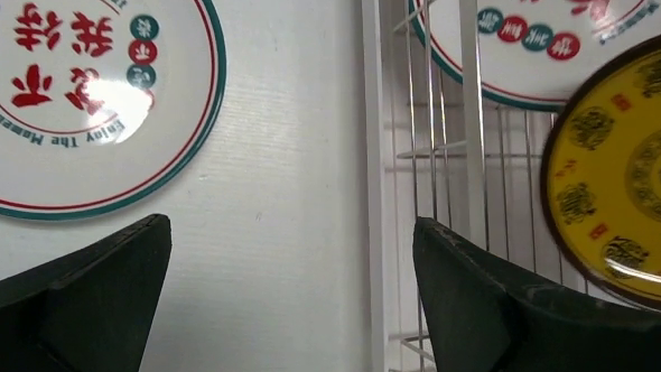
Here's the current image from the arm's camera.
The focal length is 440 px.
Is the rack at (454,156) right of the gripper or left of it?
(A) right
(B) left
Answer:
(A)
how far to the yellow-brown patterned plate at (606,178) from the fingertips
(A) 191 millimetres
(B) 503 millimetres
(C) 310 millimetres
(D) 815 millimetres
Answer:
(A)
How far in the gripper's pointing direction does the rack at (454,156) lie beyond the fingertips?
(A) 232 millimetres
(B) 165 millimetres
(C) 325 millimetres
(D) 118 millimetres
Answer:
(B)
